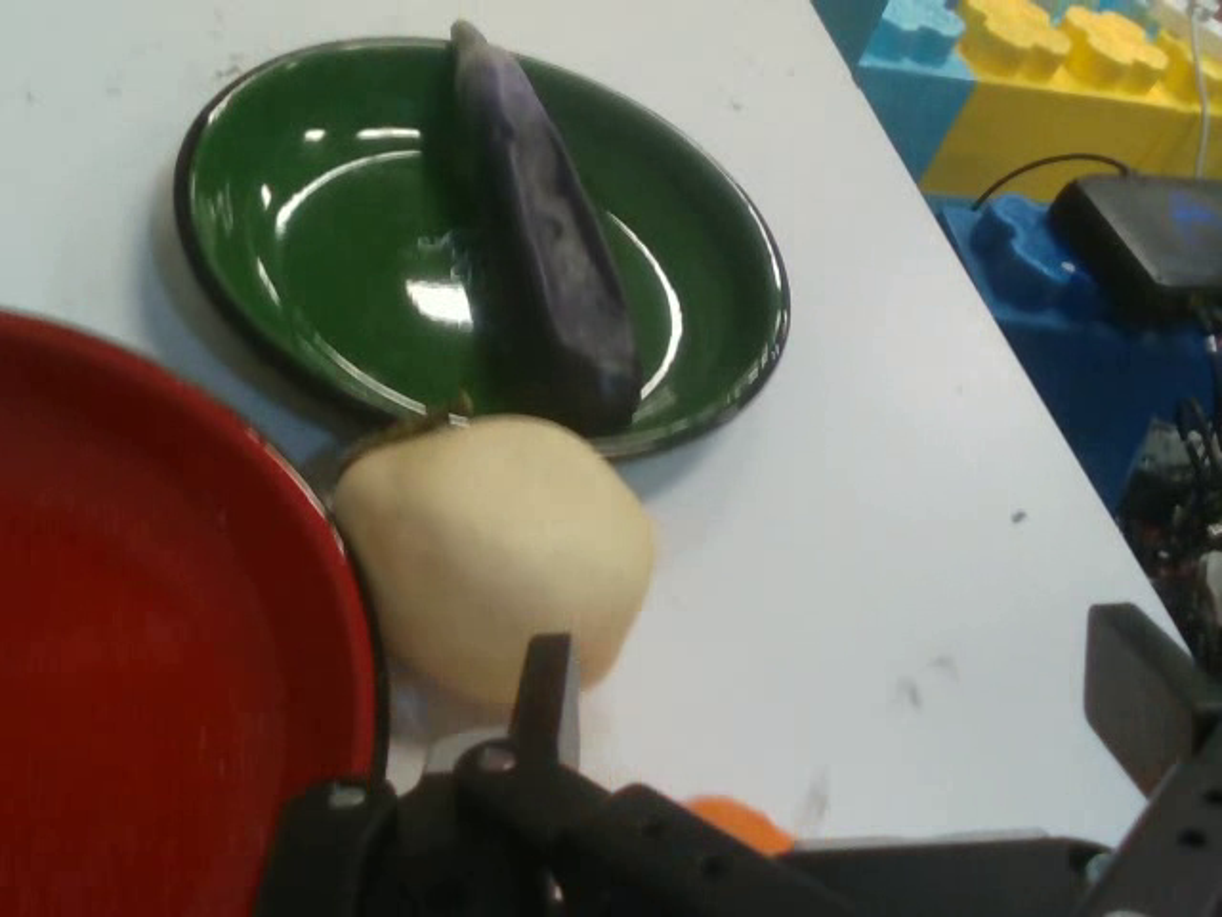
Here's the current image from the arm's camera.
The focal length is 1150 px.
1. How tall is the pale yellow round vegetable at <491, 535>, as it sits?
6.3 centimeters
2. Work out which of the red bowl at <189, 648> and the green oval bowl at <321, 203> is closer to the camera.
the red bowl
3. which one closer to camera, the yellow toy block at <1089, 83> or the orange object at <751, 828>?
the orange object
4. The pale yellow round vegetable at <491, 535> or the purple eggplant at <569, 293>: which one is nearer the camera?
the pale yellow round vegetable
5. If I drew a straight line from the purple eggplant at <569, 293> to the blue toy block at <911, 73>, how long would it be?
96.3 centimeters
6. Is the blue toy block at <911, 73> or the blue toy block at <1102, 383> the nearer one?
the blue toy block at <1102, 383>
